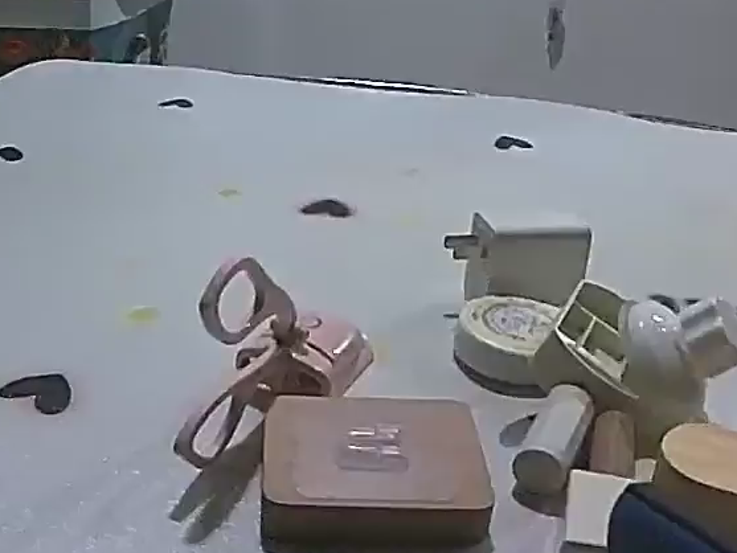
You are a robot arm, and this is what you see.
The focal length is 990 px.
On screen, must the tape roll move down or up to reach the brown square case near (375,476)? down
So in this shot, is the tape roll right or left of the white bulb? left
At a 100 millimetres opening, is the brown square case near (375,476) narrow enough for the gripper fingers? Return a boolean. true
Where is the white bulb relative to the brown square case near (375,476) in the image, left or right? right
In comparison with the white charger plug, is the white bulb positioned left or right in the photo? right
